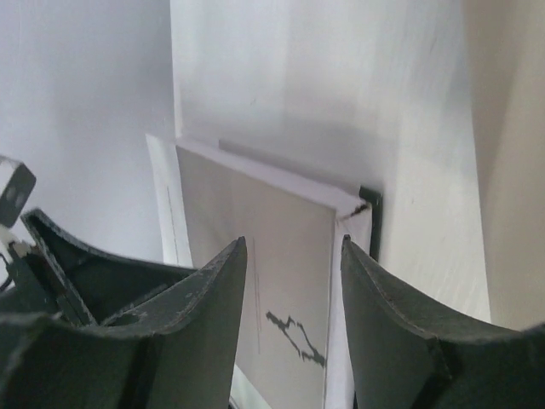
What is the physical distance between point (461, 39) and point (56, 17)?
0.382 m

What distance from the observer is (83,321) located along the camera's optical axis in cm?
20.7

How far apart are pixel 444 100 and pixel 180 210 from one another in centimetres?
24.8

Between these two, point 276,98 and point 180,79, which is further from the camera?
point 180,79

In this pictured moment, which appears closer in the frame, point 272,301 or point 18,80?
point 272,301

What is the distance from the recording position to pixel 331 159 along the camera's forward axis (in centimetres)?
21.4

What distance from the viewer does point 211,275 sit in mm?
103

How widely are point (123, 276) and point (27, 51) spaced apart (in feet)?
0.916

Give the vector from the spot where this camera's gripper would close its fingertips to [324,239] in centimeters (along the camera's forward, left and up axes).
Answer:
(2.6, -1.7, 0.0)

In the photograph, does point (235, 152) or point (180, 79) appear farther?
point (180, 79)

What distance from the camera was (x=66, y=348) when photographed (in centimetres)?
3.9

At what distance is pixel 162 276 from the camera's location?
0.768 ft

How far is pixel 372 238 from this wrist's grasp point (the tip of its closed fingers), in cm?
6.8

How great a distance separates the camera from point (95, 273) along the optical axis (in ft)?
0.729

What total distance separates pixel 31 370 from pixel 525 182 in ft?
0.425

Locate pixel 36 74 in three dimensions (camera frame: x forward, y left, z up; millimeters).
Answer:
(380, 235, 130)

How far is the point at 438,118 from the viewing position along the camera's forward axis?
153 mm

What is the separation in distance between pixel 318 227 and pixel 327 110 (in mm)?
72

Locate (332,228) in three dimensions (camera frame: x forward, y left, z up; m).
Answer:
(0.169, -0.028, -0.011)

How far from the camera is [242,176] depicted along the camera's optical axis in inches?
8.92

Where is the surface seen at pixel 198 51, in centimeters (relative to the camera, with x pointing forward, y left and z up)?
(32.8, 6.4, 13.5)

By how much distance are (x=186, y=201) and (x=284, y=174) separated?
4.87 inches

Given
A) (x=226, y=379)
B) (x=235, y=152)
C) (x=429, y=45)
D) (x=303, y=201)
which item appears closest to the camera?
(x=226, y=379)

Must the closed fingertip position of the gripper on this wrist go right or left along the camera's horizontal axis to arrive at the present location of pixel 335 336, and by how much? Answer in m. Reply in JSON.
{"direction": "right", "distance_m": 0.024}

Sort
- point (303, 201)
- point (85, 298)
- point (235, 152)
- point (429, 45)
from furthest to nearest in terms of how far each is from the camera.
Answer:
point (235, 152), point (85, 298), point (303, 201), point (429, 45)

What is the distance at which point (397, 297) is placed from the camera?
0.281ft

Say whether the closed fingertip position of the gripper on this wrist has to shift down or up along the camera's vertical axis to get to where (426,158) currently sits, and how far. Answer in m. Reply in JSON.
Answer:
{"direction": "up", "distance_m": 0.038}
